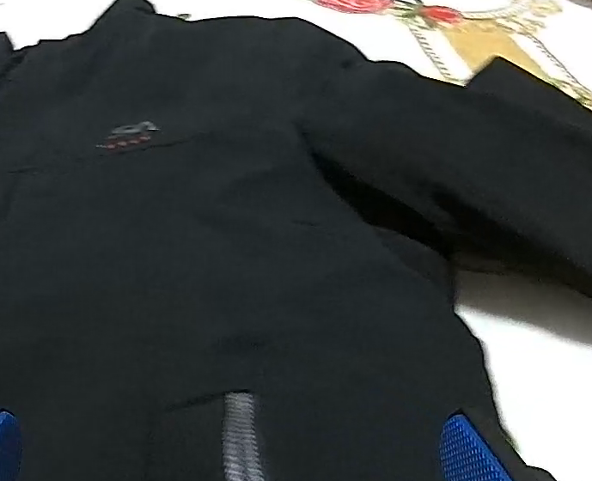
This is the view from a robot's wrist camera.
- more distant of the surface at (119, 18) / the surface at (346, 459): The surface at (119, 18)
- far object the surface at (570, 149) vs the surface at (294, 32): The surface at (294, 32)
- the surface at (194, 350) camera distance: 19cm
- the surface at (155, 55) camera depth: 37cm
